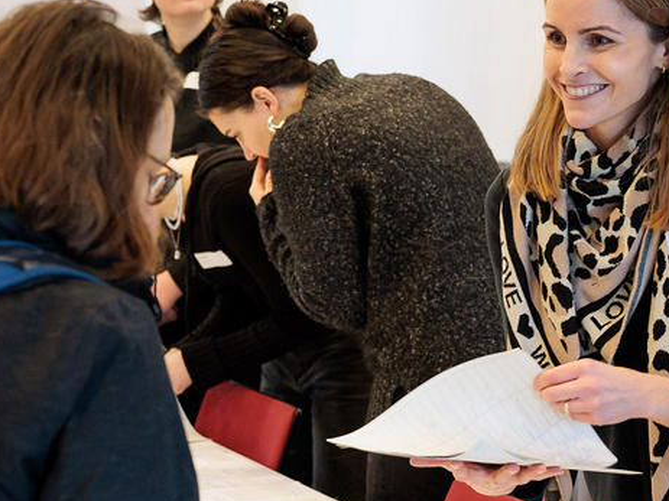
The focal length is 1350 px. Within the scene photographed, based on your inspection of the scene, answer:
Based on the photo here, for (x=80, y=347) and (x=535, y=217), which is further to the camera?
(x=535, y=217)

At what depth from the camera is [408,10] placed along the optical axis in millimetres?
5652

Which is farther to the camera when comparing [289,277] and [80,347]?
[289,277]

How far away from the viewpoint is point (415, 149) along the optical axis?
2.68 meters

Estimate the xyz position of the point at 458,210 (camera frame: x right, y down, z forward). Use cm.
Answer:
(24, -8, 273)

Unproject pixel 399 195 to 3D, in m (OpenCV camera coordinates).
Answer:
(0.12, -0.11, 2.69)

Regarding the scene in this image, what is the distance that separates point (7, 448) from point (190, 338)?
2207 mm

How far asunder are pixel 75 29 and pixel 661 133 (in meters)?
0.94

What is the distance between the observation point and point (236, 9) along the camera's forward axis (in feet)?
9.55

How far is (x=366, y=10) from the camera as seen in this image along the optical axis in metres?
5.79

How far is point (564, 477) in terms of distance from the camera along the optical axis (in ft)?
6.82

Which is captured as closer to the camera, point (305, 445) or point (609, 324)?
point (609, 324)

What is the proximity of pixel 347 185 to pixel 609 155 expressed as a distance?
76cm

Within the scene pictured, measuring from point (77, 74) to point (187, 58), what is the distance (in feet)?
9.26

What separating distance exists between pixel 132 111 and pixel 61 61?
0.29ft

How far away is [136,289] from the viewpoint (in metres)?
1.45

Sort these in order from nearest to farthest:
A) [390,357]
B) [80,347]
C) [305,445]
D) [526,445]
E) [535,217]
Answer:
[80,347], [526,445], [535,217], [390,357], [305,445]

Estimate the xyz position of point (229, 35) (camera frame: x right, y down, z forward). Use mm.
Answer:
(-231, -473, 2947)

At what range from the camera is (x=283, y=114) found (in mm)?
2918

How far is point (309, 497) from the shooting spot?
8.70 ft

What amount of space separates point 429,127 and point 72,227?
4.99 ft

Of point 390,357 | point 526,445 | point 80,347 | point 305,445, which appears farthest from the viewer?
point 305,445

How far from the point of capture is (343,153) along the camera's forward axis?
2.67 meters
